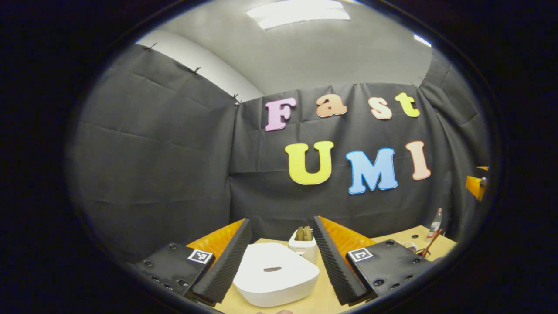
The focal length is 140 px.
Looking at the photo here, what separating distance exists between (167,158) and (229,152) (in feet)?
2.050

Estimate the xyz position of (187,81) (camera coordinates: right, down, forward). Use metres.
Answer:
(-0.737, -0.697, 0.755)

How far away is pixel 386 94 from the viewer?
80.8 centimetres

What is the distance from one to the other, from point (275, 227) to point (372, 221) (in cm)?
67.7

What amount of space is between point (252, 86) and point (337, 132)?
2480 mm

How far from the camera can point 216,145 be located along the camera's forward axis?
1.096m

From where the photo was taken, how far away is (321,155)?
2.994 feet

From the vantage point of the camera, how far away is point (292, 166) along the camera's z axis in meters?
0.966

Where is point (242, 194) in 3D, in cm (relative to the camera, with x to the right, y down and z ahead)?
(-30.8, 32.5, 105.5)

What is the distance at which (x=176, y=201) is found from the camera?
26.66 inches

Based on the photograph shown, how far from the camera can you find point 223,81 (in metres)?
1.799

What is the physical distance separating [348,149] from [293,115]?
0.540 meters

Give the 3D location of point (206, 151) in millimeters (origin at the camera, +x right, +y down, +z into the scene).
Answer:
(-584, -72, 986)

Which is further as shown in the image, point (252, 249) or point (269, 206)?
point (269, 206)

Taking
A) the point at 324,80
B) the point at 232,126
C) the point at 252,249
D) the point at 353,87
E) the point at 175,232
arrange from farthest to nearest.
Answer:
the point at 324,80 > the point at 232,126 > the point at 353,87 > the point at 175,232 > the point at 252,249

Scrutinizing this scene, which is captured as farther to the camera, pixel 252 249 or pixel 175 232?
pixel 175 232

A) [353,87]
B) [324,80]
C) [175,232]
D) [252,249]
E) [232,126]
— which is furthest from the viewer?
[324,80]

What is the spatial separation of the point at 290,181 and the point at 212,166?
0.637 m

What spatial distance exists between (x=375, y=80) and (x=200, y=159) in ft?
10.002

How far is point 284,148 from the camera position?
3.411 feet

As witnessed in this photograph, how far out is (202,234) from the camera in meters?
0.781

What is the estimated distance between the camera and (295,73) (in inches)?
86.15

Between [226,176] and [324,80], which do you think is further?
[324,80]
